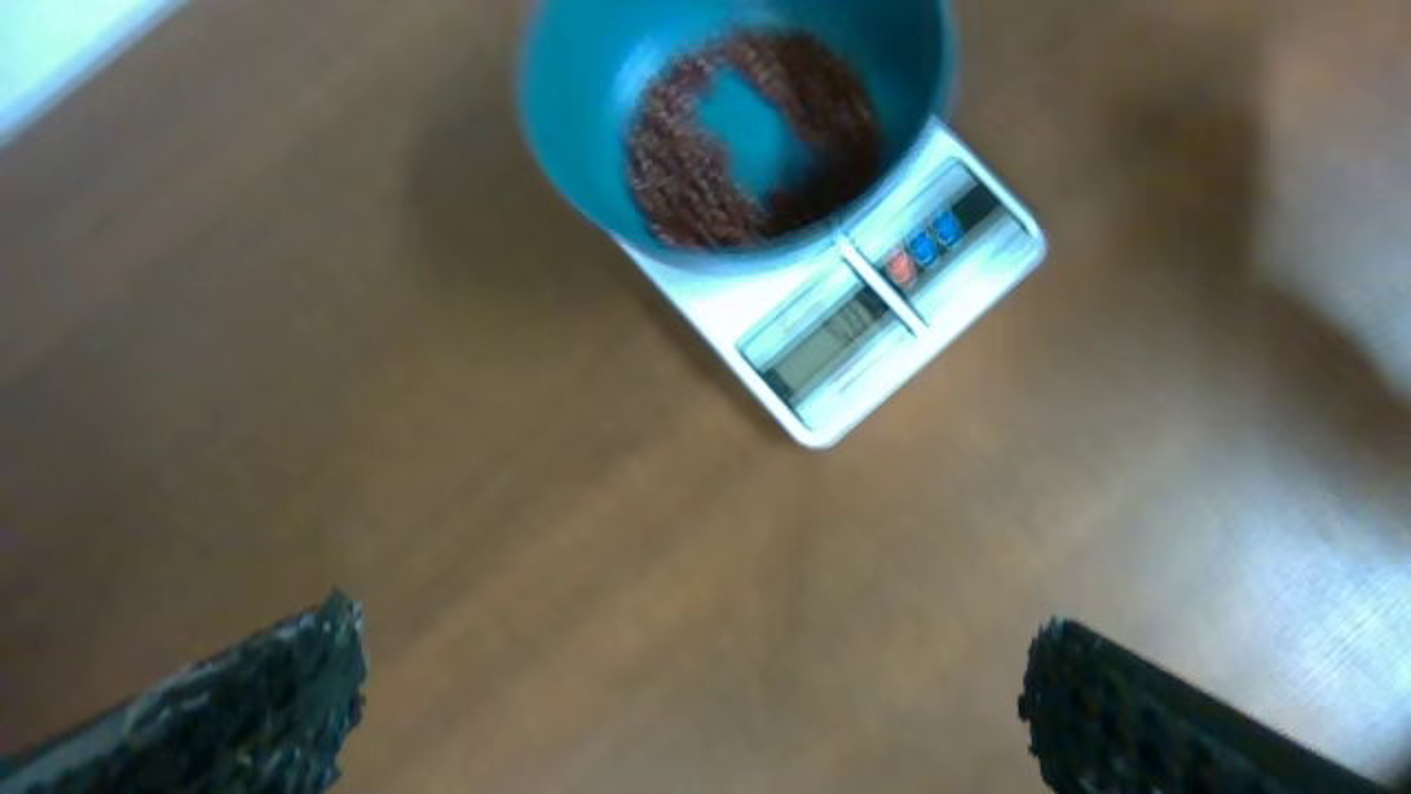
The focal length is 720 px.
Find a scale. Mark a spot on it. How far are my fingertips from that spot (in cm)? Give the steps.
Where the fingertips would meet: pixel (700, 652), depth ≈ 9.5 cm
Scale: pixel (825, 327), depth ≈ 33.5 cm
Ahead = object depth - fingertip depth = 33.5 - 9.5 = 24.0 cm
Right of the fingertips ≈ 5.6 cm
Down from the fingertips ≈ -6.7 cm
Total distance = sqrt(ahead^2 + right^2 + down^2) = sqrt(24.0^2 + 5.6^2 + (-6.7)^2) = 25.5 cm
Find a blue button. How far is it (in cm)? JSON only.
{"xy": [949, 223], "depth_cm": 33.8}
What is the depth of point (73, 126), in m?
0.445
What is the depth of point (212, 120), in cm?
43.2
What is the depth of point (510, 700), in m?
0.337
